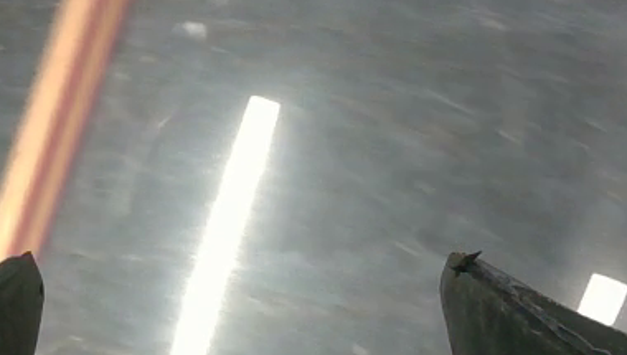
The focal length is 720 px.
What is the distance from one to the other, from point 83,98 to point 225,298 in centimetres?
11.8

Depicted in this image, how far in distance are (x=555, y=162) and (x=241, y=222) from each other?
0.131 m

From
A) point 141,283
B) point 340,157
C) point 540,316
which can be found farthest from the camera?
point 141,283

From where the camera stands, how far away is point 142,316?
0.332m

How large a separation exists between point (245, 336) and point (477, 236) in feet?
0.362

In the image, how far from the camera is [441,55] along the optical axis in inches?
11.50

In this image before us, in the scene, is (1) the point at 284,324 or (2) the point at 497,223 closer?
(2) the point at 497,223

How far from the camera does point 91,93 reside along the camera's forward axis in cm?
33.4

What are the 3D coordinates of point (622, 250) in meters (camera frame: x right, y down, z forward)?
(0.115, 0.027, 0.277)

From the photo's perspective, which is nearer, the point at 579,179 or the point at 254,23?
the point at 579,179

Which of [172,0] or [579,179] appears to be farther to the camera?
[172,0]

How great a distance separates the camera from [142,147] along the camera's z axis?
32.8cm

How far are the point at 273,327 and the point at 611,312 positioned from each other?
13.6 centimetres

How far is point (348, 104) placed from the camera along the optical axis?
302 millimetres

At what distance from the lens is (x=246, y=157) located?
31.5 cm

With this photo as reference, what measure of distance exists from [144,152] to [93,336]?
0.094 m

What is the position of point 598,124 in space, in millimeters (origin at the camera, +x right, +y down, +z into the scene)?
(106, -20, 278)

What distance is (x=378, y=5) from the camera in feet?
0.976

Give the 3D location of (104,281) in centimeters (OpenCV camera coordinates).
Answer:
(-10.2, 5.0, 33.6)

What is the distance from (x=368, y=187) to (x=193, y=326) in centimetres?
10.4

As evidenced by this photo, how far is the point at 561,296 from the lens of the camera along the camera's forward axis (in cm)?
28.4

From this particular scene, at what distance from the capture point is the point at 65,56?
33.8 centimetres

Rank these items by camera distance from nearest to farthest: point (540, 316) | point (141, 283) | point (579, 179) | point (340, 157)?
point (540, 316), point (579, 179), point (340, 157), point (141, 283)
